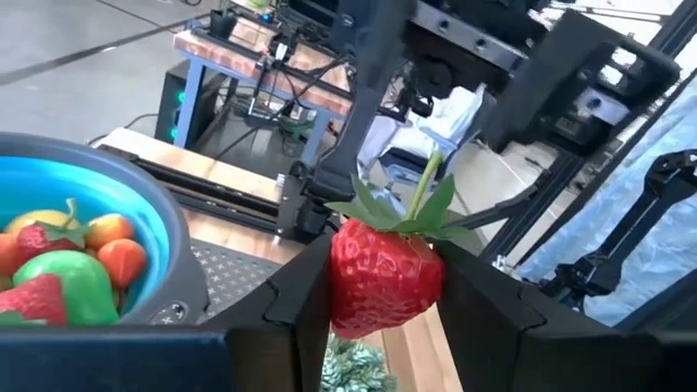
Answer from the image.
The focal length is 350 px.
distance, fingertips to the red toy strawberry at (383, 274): 0.9 in
